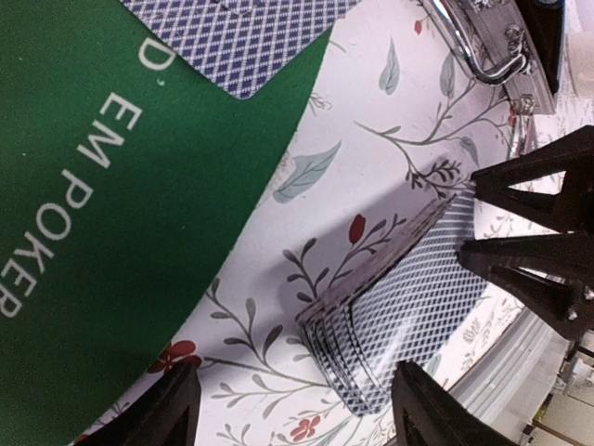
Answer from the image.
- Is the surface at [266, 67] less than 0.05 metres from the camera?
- nope
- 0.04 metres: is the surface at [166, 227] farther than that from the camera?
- yep
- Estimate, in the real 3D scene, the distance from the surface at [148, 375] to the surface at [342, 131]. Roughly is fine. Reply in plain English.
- Somewhere around 0.11 metres.
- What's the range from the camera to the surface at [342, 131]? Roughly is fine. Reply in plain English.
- Its depth is about 0.11 metres.
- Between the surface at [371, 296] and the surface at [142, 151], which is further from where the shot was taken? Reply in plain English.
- The surface at [371, 296] is further.
